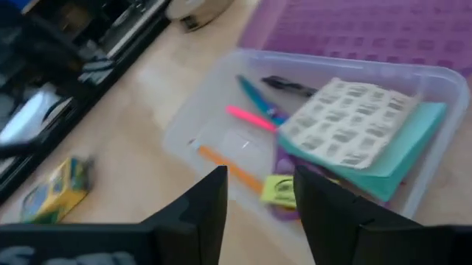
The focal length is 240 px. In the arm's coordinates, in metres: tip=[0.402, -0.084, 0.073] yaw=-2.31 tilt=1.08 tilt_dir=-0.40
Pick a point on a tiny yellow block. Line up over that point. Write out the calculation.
Tiny yellow block: at (279, 191)
Spot straight below the gripper: (312, 218)
Gap right in the picture ≈ -0.011 m
Gap up in the picture ≈ 0.014 m
Picture right, in the arm's axes = (cos(yaw), sin(yaw)) = (cos(-2.31), sin(-2.31)) = (-0.674, -0.739)
Picture up, in the arm's axes = (-sin(yaw), cos(yaw)) = (0.739, -0.674)
Move = gap right × picture right + gap up × picture up = -0.011 × (-0.674, -0.739) + 0.014 × (0.739, -0.674) = (0.018, -0.001) m
Goal = tip + move = (0.402, -0.084) + (0.018, -0.001) = (0.420, -0.085) m
Length of the move = √(0.018² + (-0.001)²) = 0.018 m
Lined up already (within 0.02 m)? 0.018 < 0.02, so yes
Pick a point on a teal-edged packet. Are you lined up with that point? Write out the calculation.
Teal-edged packet: at (361, 136)
Spot straight below the gripper: (312, 218)
Gap right in the picture ≈ 0.046 m
Gap up in the picture ≈ 0.037 m
Picture right, in the arm's axes = (cos(yaw), sin(yaw)) = (cos(-2.31), sin(-2.31)) = (-0.674, -0.739)
Picture up, in the arm's axes = (-sin(yaw), cos(yaw)) = (0.739, -0.674)
Move = gap right × picture right + gap up × picture up = 0.046 × (-0.674, -0.739) + 0.037 × (0.739, -0.674) = (-0.004, -0.059) m
Goal = tip + move = (0.402, -0.084) + (-0.004, -0.059) = (0.398, -0.143) m
Length of the move = √((-0.004)² + (-0.059)²) = 0.059 m
Lined up (within 0.02 m)? 0.059 ≥ 0.02, so no
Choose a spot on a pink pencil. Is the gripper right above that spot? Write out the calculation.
Pink pencil: at (251, 118)
Spot straight below the gripper: (312, 218)
Gap right in the picture ≈ -0.040 m
Gap up in the picture ≈ 0.100 m
Picture right, in the arm's axes = (cos(yaw), sin(yaw)) = (cos(-2.31), sin(-2.31)) = (-0.674, -0.739)
Picture up, in the arm's axes = (-sin(yaw), cos(yaw)) = (0.739, -0.674)
Move = gap right × picture right + gap up × picture up = -0.040 × (-0.674, -0.739) + 0.100 × (0.739, -0.674) = (0.101, -0.038) m
Goal = tip + move = (0.402, -0.084) + (0.101, -0.038) = (0.503, -0.122) m
Length of the move = √(0.101² + (-0.038)²) = 0.108 m
Lined up (within 0.02 m)? 0.108 ≥ 0.02, so no
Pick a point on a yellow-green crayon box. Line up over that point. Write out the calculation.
Yellow-green crayon box: at (60, 187)
Spot straight below the gripper: (312, 218)
Gap right in the picture ≈ -0.321 m
Gap up in the picture ≈ 0.078 m
Picture right, in the arm's axes = (cos(yaw), sin(yaw)) = (cos(-2.31), sin(-2.31)) = (-0.674, -0.739)
Picture up, in the arm's axes = (-sin(yaw), cos(yaw)) = (0.739, -0.674)
Move = gap right × picture right + gap up × picture up = -0.321 × (-0.674, -0.739) + 0.078 × (0.739, -0.674) = (0.274, 0.185) m
Goal = tip + move = (0.402, -0.084) + (0.274, 0.185) = (0.676, 0.101) m
Length of the move = √(0.274² + 0.185²) = 0.331 m
Lined up already (within 0.02 m)? 0.331 ≥ 0.02, so no
